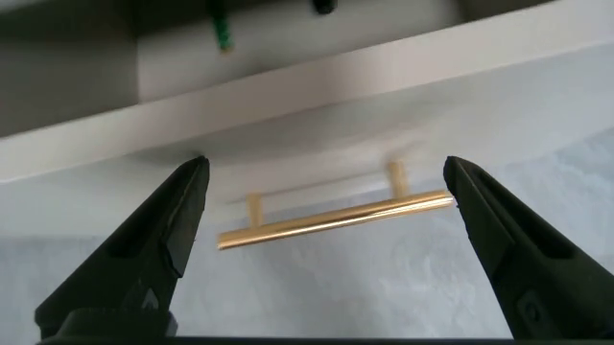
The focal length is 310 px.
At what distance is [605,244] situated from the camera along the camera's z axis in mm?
550

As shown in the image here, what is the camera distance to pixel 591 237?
54.2 cm
